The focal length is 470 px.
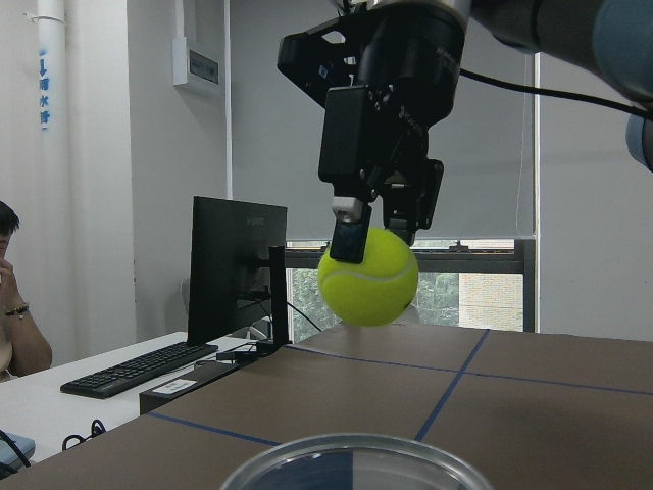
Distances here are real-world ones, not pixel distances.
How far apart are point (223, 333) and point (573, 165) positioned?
188.1 cm

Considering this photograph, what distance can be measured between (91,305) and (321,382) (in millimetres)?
1901

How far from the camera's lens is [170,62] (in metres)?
2.49

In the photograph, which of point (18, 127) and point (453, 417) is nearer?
point (453, 417)

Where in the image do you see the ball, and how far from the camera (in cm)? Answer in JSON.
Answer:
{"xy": [367, 276], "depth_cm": 30.4}

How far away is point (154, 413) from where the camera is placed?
0.72 metres

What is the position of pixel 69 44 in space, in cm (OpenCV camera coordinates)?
(-127.0, -100.3, 233.3)

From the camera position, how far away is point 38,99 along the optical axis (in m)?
2.29

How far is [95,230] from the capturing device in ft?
7.64

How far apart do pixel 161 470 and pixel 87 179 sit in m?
2.12

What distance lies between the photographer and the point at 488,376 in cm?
87.6

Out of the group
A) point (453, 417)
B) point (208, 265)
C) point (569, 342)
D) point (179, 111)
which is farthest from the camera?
point (179, 111)

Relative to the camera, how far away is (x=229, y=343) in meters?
1.52

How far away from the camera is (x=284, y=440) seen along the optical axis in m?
0.63

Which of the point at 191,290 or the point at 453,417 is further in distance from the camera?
the point at 191,290

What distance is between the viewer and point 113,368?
4.032 ft

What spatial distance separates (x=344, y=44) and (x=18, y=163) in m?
2.55

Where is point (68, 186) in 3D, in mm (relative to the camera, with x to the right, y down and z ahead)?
(-1273, -300, 2337)
